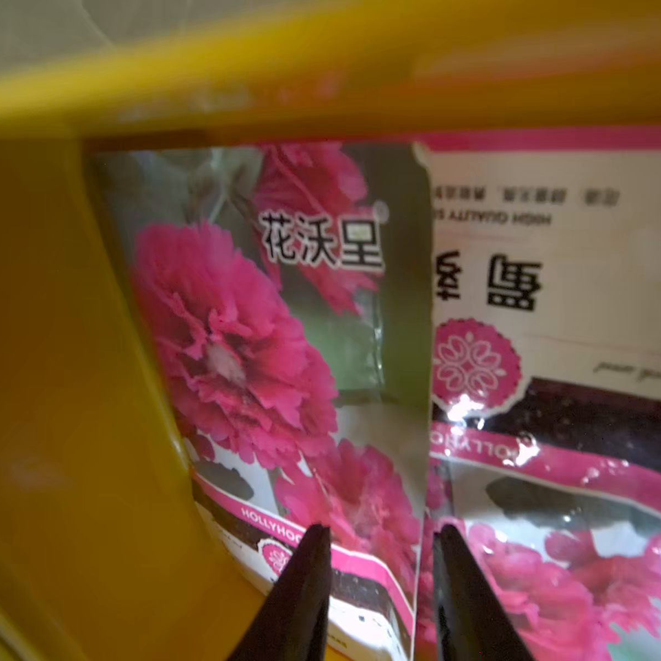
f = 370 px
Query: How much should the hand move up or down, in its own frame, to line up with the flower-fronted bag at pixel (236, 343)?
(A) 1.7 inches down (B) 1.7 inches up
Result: B
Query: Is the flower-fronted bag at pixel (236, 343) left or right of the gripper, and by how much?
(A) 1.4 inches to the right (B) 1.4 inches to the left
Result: B
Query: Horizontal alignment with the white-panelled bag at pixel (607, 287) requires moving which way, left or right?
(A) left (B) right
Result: B
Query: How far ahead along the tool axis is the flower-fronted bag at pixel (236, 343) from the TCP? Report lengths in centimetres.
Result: 2.3 centimetres
